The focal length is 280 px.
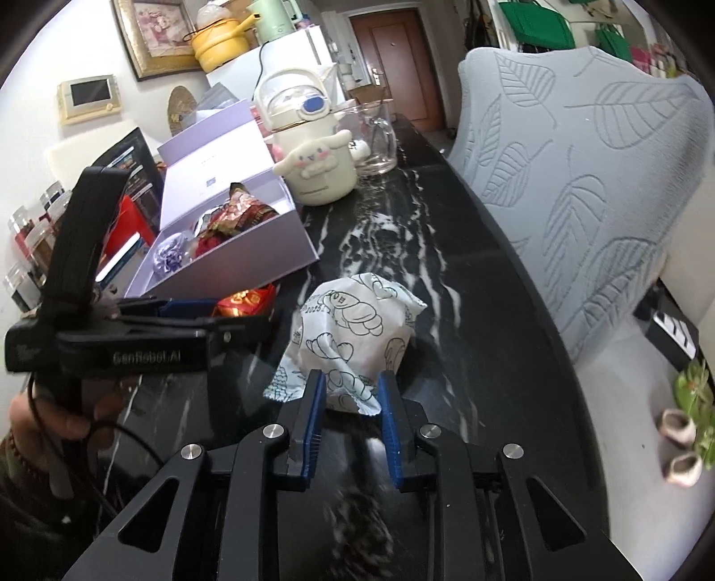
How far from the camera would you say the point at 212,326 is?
0.453 feet

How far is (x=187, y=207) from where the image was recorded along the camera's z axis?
375 mm

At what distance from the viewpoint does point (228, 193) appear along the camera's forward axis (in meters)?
0.379

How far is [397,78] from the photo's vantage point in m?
2.696

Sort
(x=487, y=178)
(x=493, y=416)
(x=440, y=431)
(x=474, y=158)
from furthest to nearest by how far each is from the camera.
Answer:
(x=474, y=158)
(x=487, y=178)
(x=493, y=416)
(x=440, y=431)

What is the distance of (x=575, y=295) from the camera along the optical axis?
20.1cm

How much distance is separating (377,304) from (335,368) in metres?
0.041

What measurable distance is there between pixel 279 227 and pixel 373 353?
155mm

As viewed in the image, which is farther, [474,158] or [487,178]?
[474,158]

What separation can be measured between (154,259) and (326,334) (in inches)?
12.50

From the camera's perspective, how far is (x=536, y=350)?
139 mm

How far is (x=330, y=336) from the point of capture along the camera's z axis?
120 mm

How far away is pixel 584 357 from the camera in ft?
0.638

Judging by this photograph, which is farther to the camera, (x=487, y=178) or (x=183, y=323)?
(x=487, y=178)

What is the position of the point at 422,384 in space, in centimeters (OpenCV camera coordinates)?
(4.0, 4.5, 14.9)

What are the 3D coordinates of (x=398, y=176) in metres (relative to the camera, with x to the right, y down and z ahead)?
(0.067, -0.184, 0.361)

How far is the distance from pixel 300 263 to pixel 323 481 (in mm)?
192
